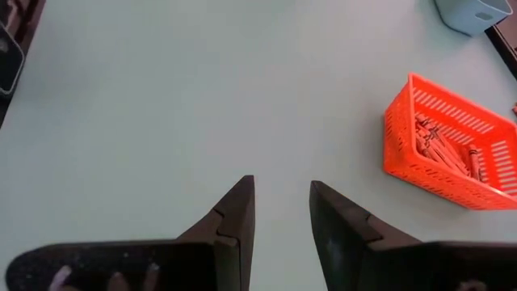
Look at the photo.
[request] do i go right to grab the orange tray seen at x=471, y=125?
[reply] yes
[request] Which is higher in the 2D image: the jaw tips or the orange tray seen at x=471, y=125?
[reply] The orange tray seen at x=471, y=125 is higher in the 2D image.
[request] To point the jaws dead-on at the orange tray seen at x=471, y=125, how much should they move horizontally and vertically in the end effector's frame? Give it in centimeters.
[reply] You'd move 24.3 centimeters to the right and 3.0 centimeters down.
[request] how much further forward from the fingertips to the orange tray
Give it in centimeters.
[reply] Close to 20.7 centimeters.
